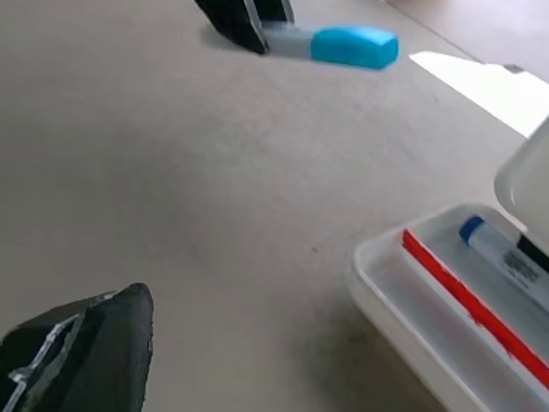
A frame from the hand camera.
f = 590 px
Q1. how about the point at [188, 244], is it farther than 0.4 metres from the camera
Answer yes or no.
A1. no

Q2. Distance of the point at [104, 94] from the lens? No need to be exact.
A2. 0.37 metres

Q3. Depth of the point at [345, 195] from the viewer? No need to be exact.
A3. 0.30 metres

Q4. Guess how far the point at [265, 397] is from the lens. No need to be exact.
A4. 0.22 metres

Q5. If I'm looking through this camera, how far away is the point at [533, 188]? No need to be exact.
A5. 0.26 metres

